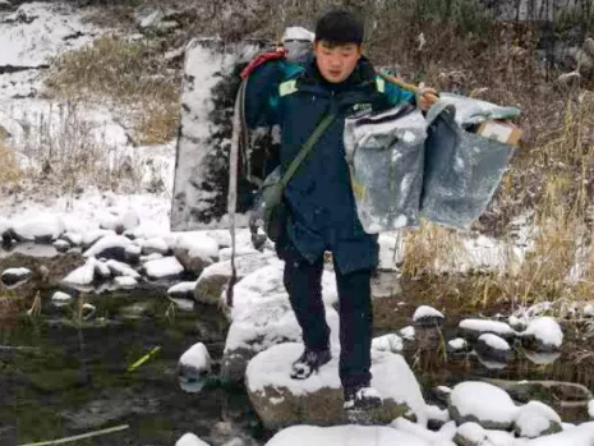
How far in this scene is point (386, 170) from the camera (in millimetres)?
3274

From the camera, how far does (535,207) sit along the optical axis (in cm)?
657

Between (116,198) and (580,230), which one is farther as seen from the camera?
(116,198)

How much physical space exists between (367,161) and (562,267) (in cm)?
271

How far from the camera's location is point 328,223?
342cm

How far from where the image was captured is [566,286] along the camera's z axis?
550cm

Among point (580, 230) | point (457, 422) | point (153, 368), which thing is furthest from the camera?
point (580, 230)

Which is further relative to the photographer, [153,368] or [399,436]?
[153,368]

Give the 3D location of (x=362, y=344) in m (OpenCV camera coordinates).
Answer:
(0.26, 0.49, 3.61)

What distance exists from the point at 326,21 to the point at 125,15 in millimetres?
11958

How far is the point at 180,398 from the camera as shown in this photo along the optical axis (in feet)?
14.3

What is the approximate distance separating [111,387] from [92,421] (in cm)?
40

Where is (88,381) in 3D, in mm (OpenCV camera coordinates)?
(-1061, 809, 4552)

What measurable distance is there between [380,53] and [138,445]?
27.1 ft

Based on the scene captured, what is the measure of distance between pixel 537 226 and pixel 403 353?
1563 millimetres

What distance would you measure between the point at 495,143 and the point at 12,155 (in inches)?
234

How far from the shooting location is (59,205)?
7.79 metres

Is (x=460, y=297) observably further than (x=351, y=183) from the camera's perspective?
Yes

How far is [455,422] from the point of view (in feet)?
12.7

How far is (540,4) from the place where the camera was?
12355 millimetres

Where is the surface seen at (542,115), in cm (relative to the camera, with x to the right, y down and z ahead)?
(241, -105, 889)

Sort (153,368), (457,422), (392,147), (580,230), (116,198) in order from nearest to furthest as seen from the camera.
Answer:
(392,147), (457,422), (153,368), (580,230), (116,198)

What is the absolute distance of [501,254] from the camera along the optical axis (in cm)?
605
